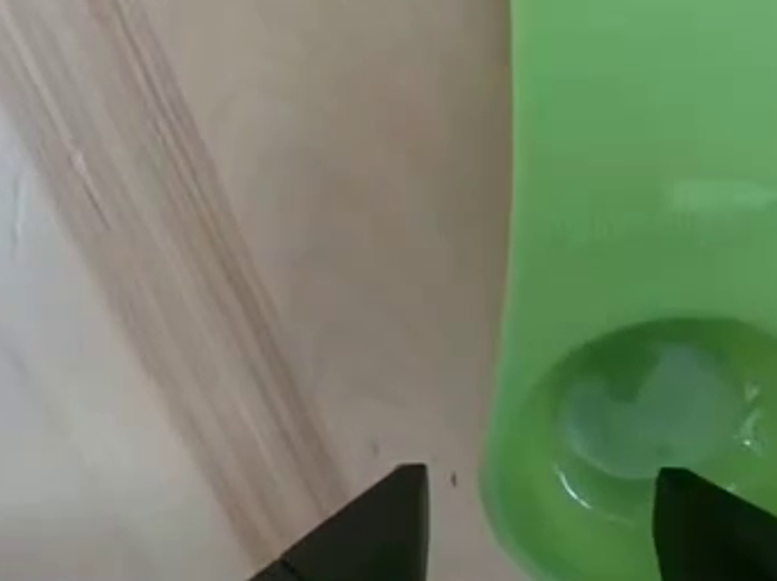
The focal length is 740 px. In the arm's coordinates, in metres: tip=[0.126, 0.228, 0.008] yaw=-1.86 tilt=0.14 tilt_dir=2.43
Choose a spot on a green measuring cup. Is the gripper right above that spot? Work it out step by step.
Green measuring cup: pixel (673, 422)
Where the gripper would land: (547, 469)
Offset right in the picture: about 0.019 m
Offset up in the picture: about 0.006 m
Picture right, in the arm's axes = (cos(yaw), sin(yaw)) = (cos(-1.86), sin(-1.86)) = (-0.285, -0.958)
Picture up, in the arm's axes = (-sin(yaw), cos(yaw)) = (0.958, -0.285)
Move = offset right * picture right + offset up * picture up = 0.019 * (-0.285, -0.958) + 0.006 * (0.958, -0.285) = (0.000, -0.020) m
Target = tip + move = (0.126, 0.228) + (0.000, -0.020) = (0.126, 0.208) m
Distance to move = sqrt(0.000^2 + (-0.020)^2) = 0.02000 m
Lined up (within 0.02 m)? 0.02000 >= 0.02, so no
